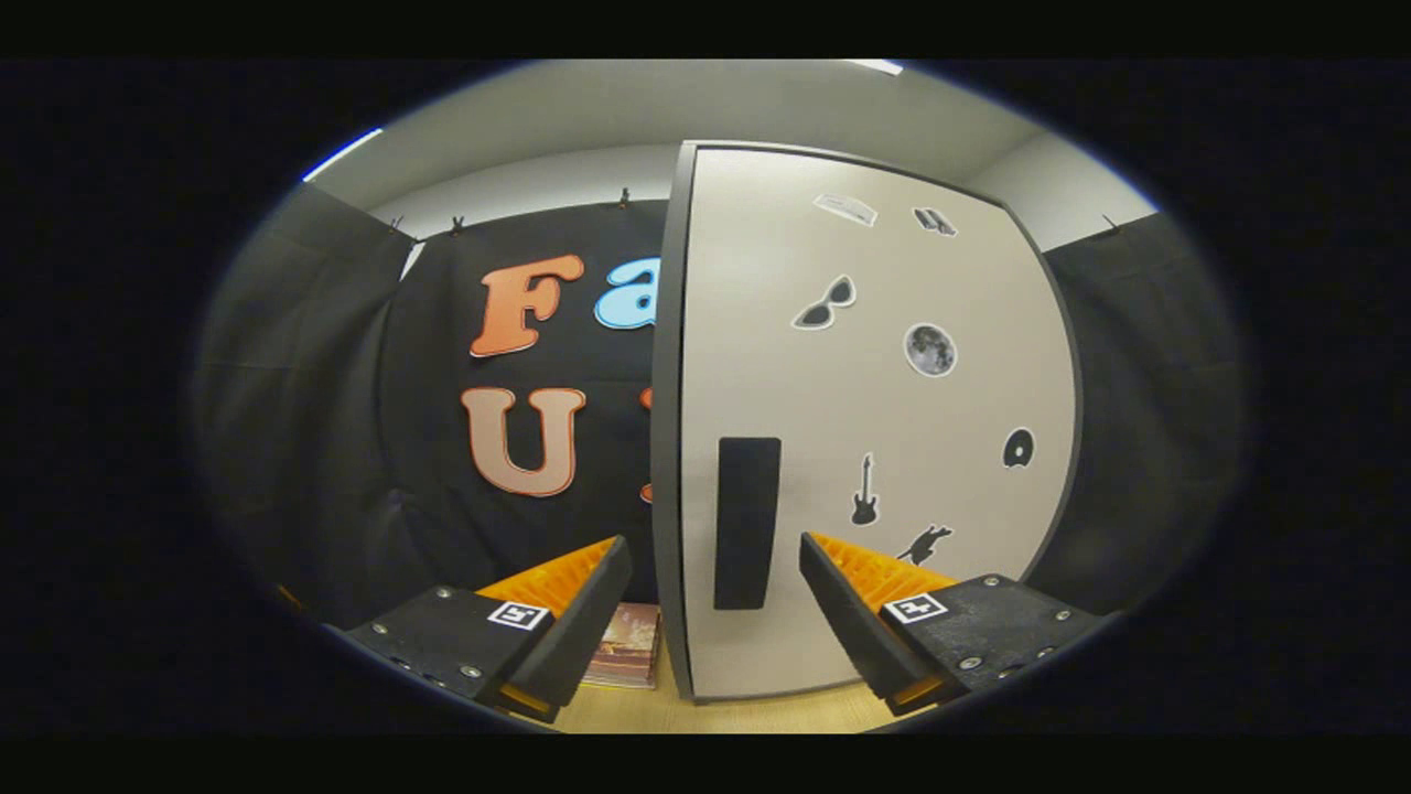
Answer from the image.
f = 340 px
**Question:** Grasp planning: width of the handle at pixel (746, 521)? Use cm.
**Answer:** 3.6

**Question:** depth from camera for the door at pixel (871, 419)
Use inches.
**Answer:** 8.2

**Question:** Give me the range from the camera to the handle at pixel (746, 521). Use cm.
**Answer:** 19.6

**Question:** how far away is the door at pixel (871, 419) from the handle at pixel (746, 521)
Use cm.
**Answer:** 11.4

